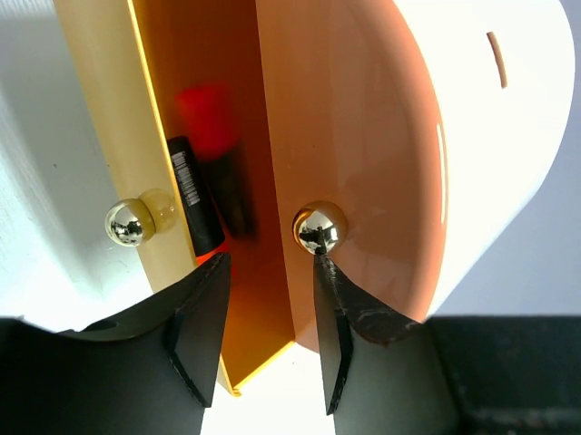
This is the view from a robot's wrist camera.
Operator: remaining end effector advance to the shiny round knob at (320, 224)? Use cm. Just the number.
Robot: 0.8
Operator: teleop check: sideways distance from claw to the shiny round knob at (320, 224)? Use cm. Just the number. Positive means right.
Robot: 2.0
